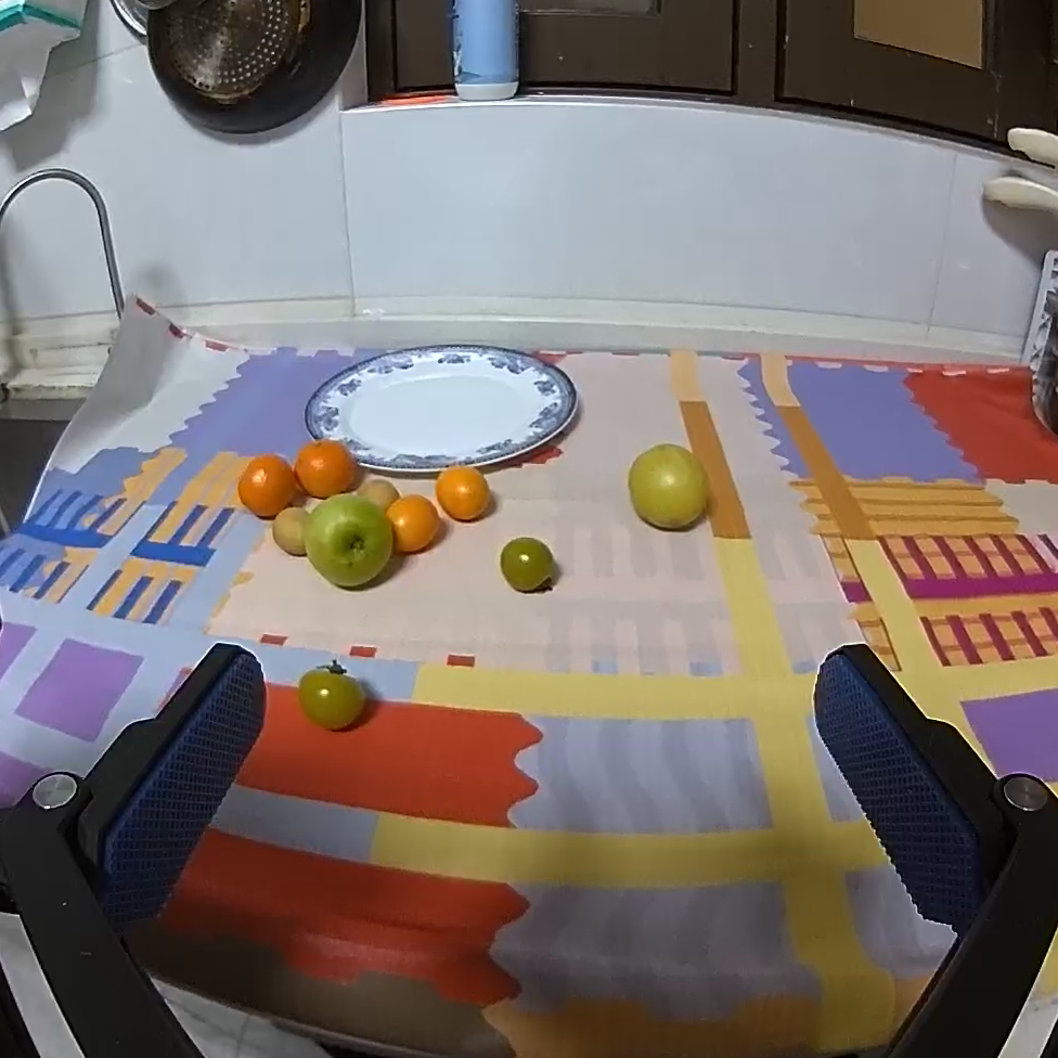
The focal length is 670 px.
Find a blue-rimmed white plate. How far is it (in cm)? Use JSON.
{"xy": [443, 404], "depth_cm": 54.8}
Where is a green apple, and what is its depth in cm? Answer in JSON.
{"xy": [347, 537], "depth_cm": 33.9}
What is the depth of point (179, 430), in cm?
52.1
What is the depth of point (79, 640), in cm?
30.0
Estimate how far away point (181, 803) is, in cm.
7.5
